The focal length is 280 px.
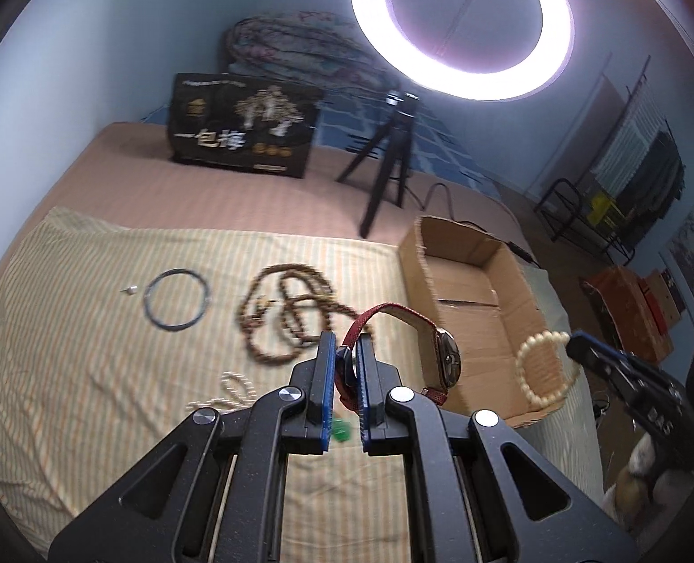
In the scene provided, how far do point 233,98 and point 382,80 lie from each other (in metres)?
0.82

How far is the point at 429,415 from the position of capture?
70mm

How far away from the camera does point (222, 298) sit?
0.830 ft

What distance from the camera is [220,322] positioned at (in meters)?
0.24

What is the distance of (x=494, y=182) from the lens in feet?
5.73

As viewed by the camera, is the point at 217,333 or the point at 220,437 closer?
the point at 220,437

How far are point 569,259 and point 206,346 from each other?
2072mm

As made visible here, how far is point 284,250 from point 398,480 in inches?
10.65

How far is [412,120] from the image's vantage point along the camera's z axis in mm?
304

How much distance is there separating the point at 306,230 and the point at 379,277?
10.9 centimetres

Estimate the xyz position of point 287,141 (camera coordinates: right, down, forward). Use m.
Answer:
(-0.087, -0.203, 0.359)

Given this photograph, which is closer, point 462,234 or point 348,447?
point 348,447

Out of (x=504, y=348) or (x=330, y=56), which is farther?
(x=330, y=56)

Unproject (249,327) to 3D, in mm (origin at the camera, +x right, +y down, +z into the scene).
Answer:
(-90, 43, 241)

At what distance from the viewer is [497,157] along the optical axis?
1.61m

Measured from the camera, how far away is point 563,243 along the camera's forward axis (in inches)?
61.39

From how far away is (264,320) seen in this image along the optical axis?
9.99 inches

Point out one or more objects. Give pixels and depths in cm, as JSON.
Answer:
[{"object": "watch", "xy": [446, 360], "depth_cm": 12.7}]
